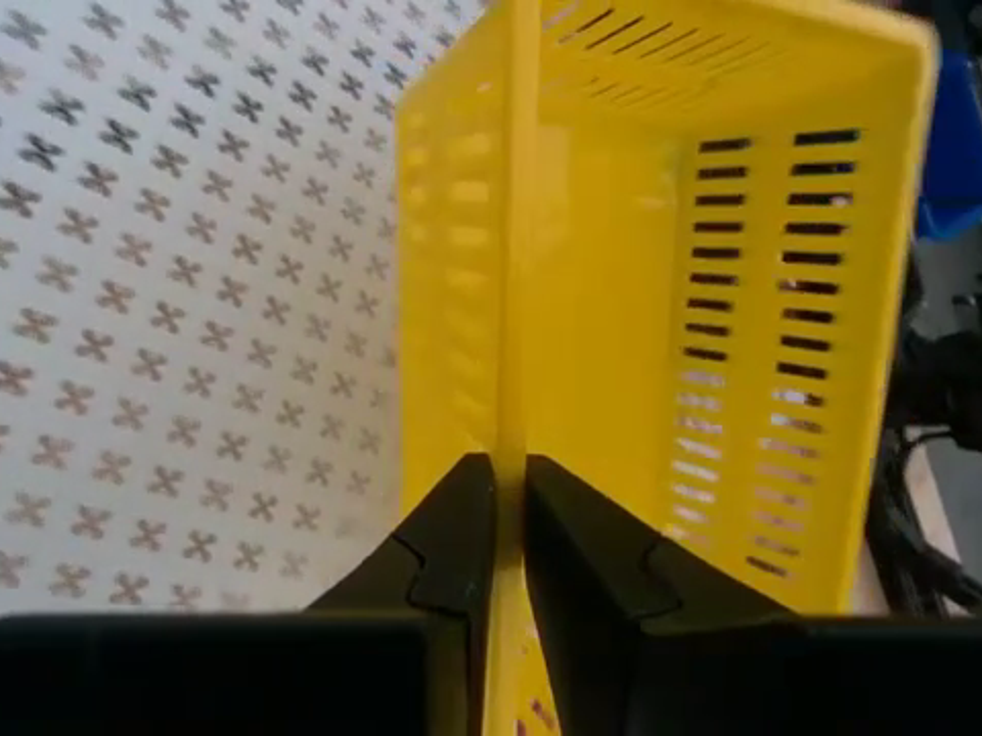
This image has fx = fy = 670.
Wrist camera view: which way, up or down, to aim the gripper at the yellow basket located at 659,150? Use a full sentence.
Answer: Seen from the hand camera, aiming at the yellow basket calls for a shift up.
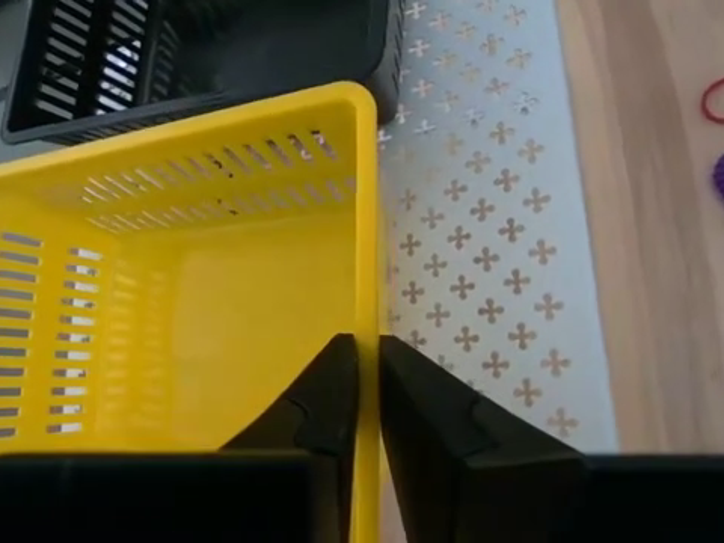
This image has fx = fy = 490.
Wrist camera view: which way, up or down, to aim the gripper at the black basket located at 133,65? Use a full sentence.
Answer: Seen from the hand camera, aiming at the black basket located at 133,65 calls for a shift up.
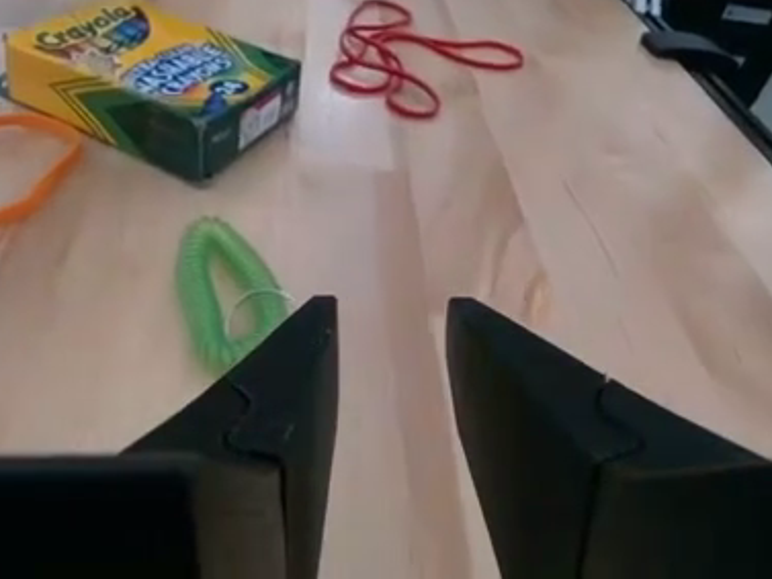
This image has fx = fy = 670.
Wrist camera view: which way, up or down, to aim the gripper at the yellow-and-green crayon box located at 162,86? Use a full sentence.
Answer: Seen from the hand camera, aiming at the yellow-and-green crayon box calls for a shift up.
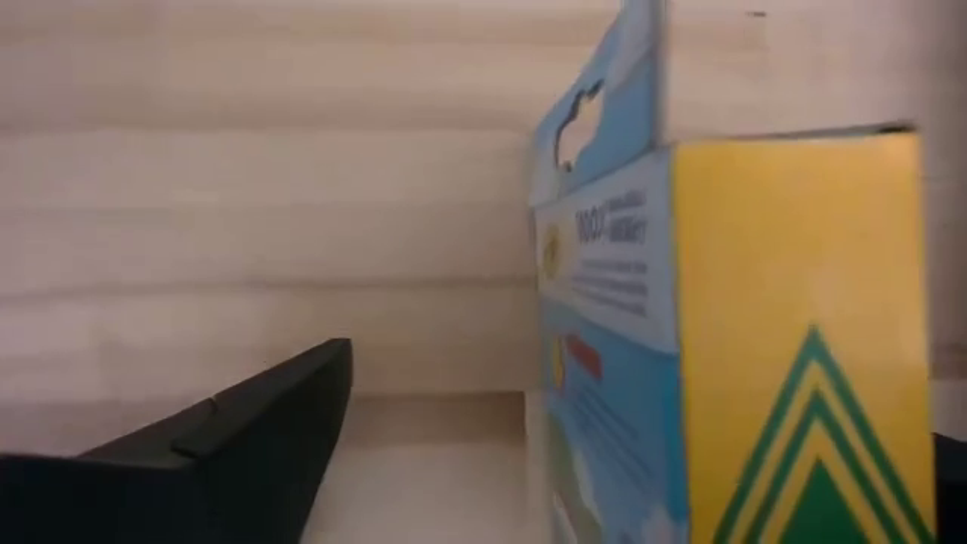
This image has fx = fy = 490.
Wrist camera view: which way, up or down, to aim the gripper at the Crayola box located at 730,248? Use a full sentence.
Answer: Seen from the hand camera, aiming at the Crayola box calls for a shift up.
